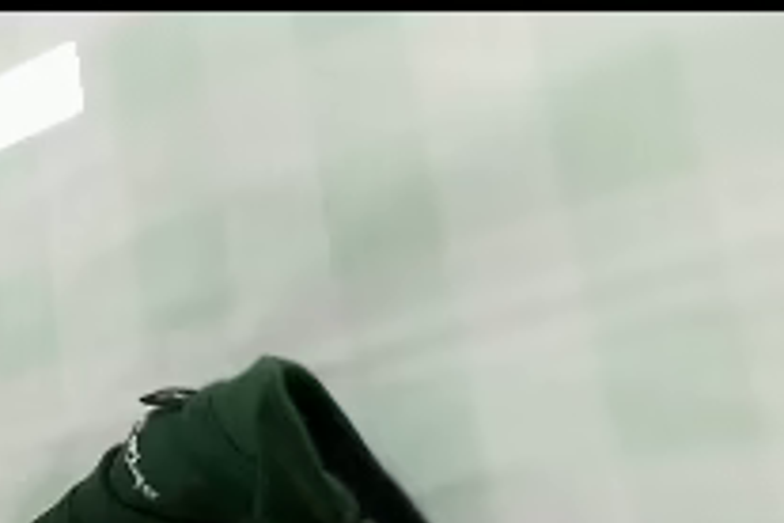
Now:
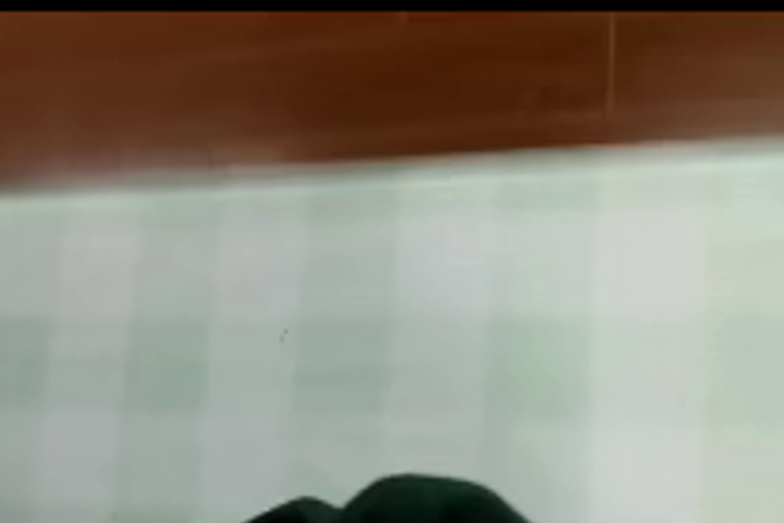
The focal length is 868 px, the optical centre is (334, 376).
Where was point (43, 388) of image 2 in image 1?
out of view
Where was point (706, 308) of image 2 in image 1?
out of view
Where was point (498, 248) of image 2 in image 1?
out of view
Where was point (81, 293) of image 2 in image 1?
out of view
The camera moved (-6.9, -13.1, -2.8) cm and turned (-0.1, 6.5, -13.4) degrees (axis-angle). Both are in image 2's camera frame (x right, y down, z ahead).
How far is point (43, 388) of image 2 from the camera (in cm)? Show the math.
In image 1: out of view, so can't triangulate
Estimated depth ≈ 39.3 cm
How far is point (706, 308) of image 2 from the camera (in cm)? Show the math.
In image 1: out of view, so can't triangulate
Estimated depth ≈ 33.1 cm
